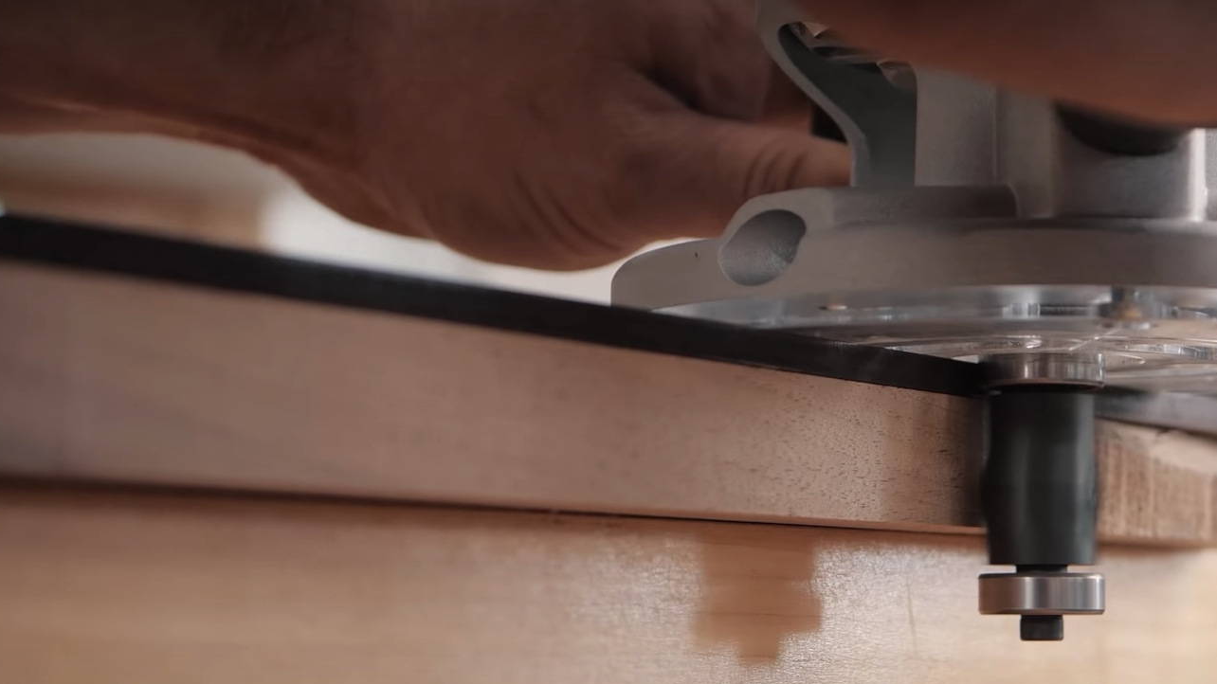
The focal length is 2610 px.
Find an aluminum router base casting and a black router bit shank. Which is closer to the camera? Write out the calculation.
Aluminum router base casting: pixel (1081, 282), depth ≈ 42.7 cm
Black router bit shank: pixel (1042, 501), depth ≈ 48.6 cm
Comparison: 42.7 < 48.6
Closer to the camera: aluminum router base casting
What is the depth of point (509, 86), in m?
0.544
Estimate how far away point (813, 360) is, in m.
0.454
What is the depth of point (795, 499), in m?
0.458
